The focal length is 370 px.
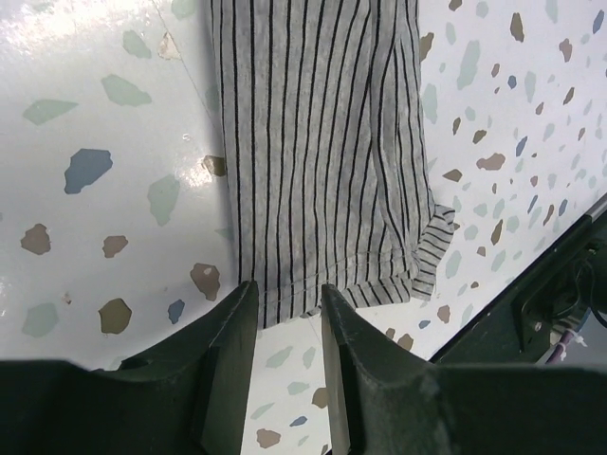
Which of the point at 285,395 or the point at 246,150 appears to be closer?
the point at 246,150

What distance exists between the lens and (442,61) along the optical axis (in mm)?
201

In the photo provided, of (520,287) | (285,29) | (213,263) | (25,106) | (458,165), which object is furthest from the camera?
(520,287)

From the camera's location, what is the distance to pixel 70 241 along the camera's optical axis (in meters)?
0.134

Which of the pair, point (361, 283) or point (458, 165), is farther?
point (458, 165)

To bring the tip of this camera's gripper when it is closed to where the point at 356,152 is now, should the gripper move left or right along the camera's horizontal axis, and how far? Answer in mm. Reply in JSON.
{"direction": "right", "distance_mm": 31}

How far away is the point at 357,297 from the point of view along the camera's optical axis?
0.649 feet

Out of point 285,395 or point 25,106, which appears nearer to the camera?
point 25,106

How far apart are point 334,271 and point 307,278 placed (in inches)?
0.59

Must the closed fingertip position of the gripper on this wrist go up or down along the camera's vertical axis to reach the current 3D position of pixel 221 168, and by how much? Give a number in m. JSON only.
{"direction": "up", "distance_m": 0.051}

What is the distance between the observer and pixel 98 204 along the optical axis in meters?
0.135

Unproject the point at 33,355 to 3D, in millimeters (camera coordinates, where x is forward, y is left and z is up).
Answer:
(139, 105, -48)

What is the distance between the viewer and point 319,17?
0.497 ft

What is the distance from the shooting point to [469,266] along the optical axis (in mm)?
276

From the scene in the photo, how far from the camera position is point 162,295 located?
0.518 ft

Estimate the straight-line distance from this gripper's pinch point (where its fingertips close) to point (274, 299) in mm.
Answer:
34

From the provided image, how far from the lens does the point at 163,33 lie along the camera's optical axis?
0.129 metres

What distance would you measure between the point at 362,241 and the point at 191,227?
0.285 ft

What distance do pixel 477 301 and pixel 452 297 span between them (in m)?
0.037

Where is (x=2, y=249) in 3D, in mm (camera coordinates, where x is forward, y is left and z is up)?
(124, 104, -6)

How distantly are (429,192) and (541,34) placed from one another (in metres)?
0.137

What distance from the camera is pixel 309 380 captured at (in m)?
0.223

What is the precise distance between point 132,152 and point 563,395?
142 mm

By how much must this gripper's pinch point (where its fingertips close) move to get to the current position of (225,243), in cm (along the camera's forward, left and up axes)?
(1.8, 3.0, 1.9)

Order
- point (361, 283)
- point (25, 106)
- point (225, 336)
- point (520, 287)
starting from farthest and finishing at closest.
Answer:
point (520, 287), point (361, 283), point (25, 106), point (225, 336)

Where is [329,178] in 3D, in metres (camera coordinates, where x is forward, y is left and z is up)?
(0.178, -0.010, 0.025)
